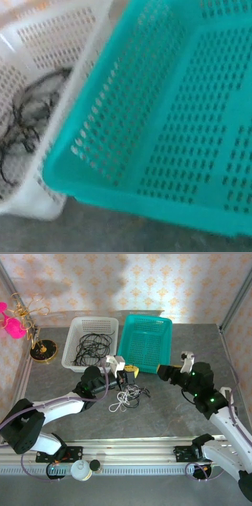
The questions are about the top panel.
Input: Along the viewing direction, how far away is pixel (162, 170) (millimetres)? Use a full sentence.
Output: The camera is separated from pixel (162, 170) by 430 mm.
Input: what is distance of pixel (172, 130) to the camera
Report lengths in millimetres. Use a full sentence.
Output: Along the camera's viewing axis, pixel (172, 130) is 457 mm out.
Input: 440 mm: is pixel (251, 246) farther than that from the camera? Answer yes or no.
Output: no
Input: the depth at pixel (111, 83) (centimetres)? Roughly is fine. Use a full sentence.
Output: In camera coordinates, pixel (111, 83) has a depth of 43 cm.
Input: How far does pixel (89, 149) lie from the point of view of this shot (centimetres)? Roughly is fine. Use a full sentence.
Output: Pixel (89, 149) has a depth from the camera of 40 cm.
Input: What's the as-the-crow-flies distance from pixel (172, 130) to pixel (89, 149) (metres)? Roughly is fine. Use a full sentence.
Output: As the crow flies, pixel (172, 130) to pixel (89, 149) is 0.11 m.
